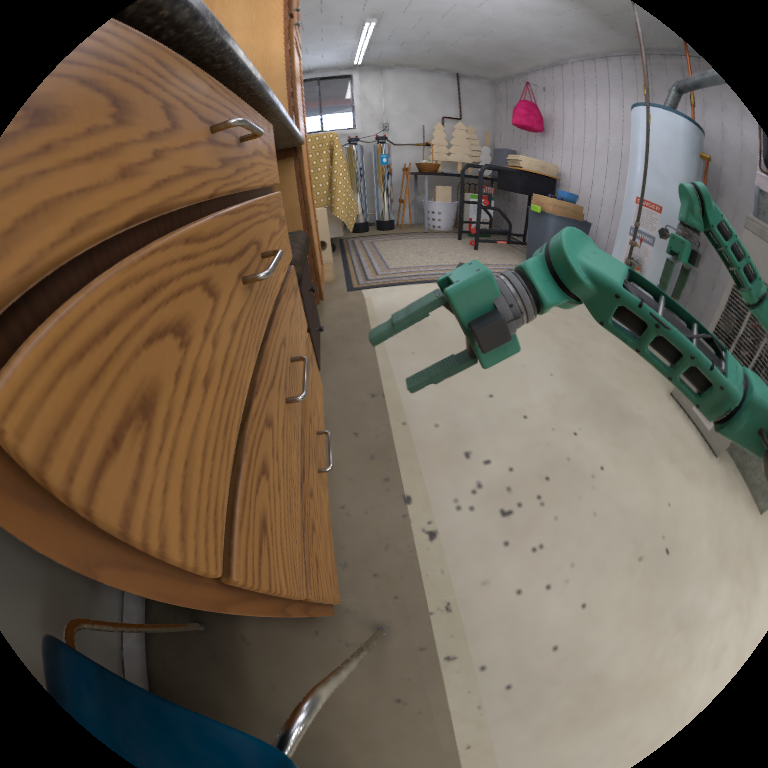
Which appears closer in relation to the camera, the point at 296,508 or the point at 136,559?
the point at 136,559

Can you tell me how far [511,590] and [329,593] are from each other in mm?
438

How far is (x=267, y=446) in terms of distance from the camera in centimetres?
26.6

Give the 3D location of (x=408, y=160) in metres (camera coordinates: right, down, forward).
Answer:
(0.306, -2.790, 2.634)

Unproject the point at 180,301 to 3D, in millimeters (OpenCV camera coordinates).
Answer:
(-127, -52, 134)

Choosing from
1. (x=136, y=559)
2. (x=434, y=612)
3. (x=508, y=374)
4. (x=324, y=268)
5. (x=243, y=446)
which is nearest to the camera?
(x=136, y=559)

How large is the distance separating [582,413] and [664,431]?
1.548 feet

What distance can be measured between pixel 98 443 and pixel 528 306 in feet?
1.086

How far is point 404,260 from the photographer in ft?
6.609

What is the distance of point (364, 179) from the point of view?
2.494m

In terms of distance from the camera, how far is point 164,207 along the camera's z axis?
10.4 cm

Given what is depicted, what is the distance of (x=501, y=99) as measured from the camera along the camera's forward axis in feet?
6.263

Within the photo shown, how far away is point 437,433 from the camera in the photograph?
0.836m

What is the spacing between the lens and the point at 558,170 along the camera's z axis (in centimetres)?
169.7

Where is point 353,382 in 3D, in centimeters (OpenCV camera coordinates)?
(-11.2, -0.5, 100.5)

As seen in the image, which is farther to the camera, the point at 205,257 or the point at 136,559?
the point at 205,257

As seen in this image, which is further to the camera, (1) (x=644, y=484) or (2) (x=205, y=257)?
(1) (x=644, y=484)

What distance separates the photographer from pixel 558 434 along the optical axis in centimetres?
79.1

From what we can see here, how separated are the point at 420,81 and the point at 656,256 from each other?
3.299 metres

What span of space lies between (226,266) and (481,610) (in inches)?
30.06

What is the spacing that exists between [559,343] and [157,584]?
1499 mm

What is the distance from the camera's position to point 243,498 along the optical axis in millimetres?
184

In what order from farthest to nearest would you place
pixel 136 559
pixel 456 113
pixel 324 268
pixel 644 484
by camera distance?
pixel 456 113, pixel 324 268, pixel 644 484, pixel 136 559
